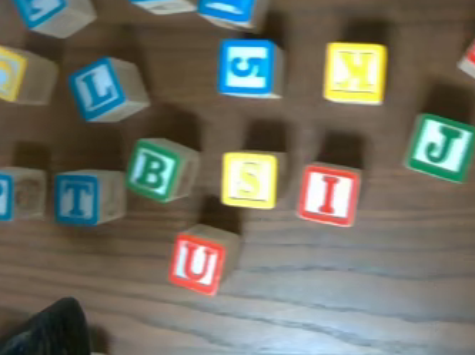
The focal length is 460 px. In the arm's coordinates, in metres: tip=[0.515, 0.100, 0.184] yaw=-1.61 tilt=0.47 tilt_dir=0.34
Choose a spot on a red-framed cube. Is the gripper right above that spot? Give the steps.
Red-framed cube: at (328, 193)
Where the gripper would land: (353, 221)
Gap right in the image ≈ -0.014 m
Gap up in the image ≈ 0.015 m
Image right, in the arm's axes = (cos(yaw), sin(yaw)) = (cos(-1.61), sin(-1.61)) = (-0.039, -0.999)
Image up, in the arm's axes = (-sin(yaw), cos(yaw)) = (0.999, -0.039)
Move = gap right · image right + gap up · image up = -0.014 · (-0.039, -0.999) + 0.015 · (0.999, -0.039) = (0.016, 0.013) m
New position = tip + move = (0.515, 0.100) + (0.016, 0.013) = (0.531, 0.113) m
Distance to move = √(0.016² + 0.013²) = 0.021 m
Lined up (within 0.02 m)? 0.021 ≥ 0.02, so no
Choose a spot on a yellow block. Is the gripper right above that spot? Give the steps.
Yellow block: at (357, 60)
Where the gripper would land: (353, 221)
Gap right in the image ≈ 0.002 m
Gap up in the image ≈ 0.086 m
Image right, in the arm's axes = (cos(yaw), sin(yaw)) = (cos(-1.61), sin(-1.61)) = (-0.039, -0.999)
Image up, in the arm's axes = (-sin(yaw), cos(yaw)) = (0.999, -0.039)
Move = gap right · image right + gap up · image up = 0.002 · (-0.039, -0.999) + 0.086 · (0.999, -0.039) = (0.086, -0.005) m
New position = tip + move = (0.515, 0.100) + (0.086, -0.005) = (0.601, 0.095) m
Distance to move = √(0.086² + (-0.005)²) = 0.086 m
Lined up (within 0.02 m)? 0.086 ≥ 0.02, so no
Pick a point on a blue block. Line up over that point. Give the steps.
Blue block: at (250, 57)
Where the gripper would land: (353, 221)
Gap right in the image ≈ -0.057 m
Gap up in the image ≈ 0.090 m
Image right, in the arm's axes = (cos(yaw), sin(yaw)) = (cos(-1.61), sin(-1.61)) = (-0.039, -0.999)
Image up, in the arm's axes = (-sin(yaw), cos(yaw)) = (0.999, -0.039)
Move = gap right · image right + gap up · image up = -0.057 · (-0.039, -0.999) + 0.090 · (0.999, -0.039) = (0.092, 0.053) m
New position = tip + move = (0.515, 0.100) + (0.092, 0.053) = (0.607, 0.153) m
Distance to move = √(0.092² + 0.053²) = 0.106 m
Lined up to begin with (within 0.02 m)? 0.106 ≥ 0.02, so no
